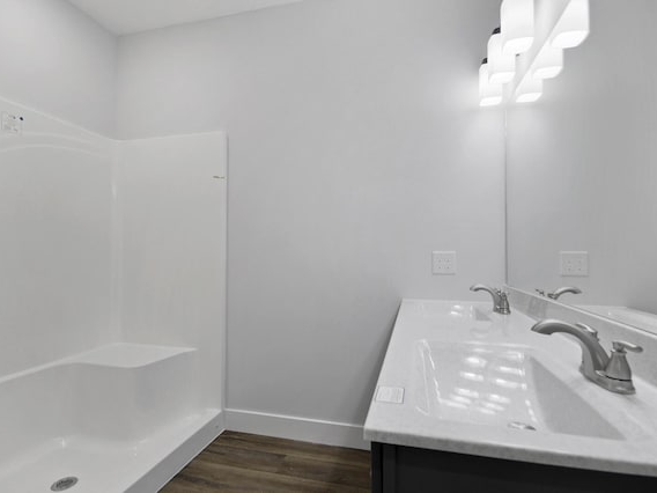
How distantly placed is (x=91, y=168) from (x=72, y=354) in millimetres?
1143

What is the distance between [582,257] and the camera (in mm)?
1073

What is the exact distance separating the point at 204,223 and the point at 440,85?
1.59 meters

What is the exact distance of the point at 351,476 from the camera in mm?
1654

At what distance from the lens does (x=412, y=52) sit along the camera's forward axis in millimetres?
1897

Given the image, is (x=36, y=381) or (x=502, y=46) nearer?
(x=502, y=46)

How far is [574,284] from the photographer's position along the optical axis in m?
1.13

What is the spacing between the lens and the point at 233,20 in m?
2.17

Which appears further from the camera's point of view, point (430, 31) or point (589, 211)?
point (430, 31)

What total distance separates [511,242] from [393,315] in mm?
694

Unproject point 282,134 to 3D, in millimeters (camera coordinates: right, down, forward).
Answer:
(-278, -676, 2067)

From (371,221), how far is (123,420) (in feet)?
5.48

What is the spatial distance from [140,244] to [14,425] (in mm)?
1112

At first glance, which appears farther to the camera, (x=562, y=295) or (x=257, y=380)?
(x=257, y=380)

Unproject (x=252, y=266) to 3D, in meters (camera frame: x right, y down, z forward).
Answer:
(-0.47, 0.12, 2.09)

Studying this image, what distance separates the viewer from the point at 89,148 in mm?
2118

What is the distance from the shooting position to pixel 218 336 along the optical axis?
2.08 meters

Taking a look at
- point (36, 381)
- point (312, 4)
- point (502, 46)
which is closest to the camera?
point (502, 46)

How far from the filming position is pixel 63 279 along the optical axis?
194 centimetres

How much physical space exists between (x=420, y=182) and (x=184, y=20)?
6.14ft

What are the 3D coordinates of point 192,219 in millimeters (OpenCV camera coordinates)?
(-870, -174, 2170)

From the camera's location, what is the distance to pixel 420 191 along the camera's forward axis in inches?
73.8

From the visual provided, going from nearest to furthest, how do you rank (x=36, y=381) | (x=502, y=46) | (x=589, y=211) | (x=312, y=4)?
(x=589, y=211)
(x=502, y=46)
(x=36, y=381)
(x=312, y=4)
